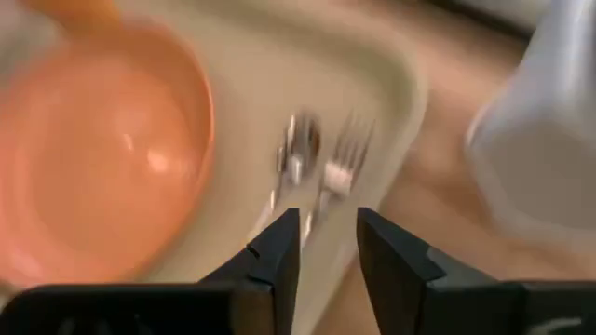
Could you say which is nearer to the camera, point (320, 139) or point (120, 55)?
point (320, 139)

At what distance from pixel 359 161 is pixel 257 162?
0.303 ft

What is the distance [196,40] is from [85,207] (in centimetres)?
21.0

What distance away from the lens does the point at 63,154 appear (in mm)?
320

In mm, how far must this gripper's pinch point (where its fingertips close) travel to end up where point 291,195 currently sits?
155

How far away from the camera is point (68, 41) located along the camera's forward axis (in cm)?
33.8

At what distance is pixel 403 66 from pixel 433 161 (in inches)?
3.69

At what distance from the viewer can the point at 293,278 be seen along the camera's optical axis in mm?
86

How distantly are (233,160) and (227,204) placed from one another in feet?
0.136

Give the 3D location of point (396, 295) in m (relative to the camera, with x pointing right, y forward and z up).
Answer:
(0.023, 0.073, -0.031)

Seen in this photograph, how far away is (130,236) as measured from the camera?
0.899ft

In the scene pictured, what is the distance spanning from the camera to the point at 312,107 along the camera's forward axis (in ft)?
0.932

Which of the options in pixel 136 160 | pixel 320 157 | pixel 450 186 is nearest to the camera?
pixel 450 186

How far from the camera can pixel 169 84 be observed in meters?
0.307

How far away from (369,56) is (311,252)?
0.617 feet

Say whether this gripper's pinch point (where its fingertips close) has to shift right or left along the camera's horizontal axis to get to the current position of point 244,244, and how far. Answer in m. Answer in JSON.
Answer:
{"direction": "left", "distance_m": 0.061}

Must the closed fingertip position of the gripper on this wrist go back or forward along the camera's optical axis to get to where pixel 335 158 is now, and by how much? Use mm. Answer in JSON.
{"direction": "forward", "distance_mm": 155}

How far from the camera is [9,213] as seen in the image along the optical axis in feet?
0.963

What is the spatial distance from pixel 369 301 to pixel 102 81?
346mm

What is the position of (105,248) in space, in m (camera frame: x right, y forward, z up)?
(-0.181, 0.276, -0.073)

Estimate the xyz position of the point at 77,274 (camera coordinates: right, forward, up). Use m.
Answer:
(-0.196, 0.262, -0.091)

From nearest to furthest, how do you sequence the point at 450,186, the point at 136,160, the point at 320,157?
the point at 450,186 < the point at 320,157 < the point at 136,160

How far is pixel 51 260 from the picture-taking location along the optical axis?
273 mm

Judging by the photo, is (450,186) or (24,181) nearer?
(450,186)

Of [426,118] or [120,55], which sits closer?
[426,118]

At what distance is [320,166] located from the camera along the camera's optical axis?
265 mm

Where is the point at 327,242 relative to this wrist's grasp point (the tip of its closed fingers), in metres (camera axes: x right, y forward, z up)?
(0.009, 0.135, -0.040)
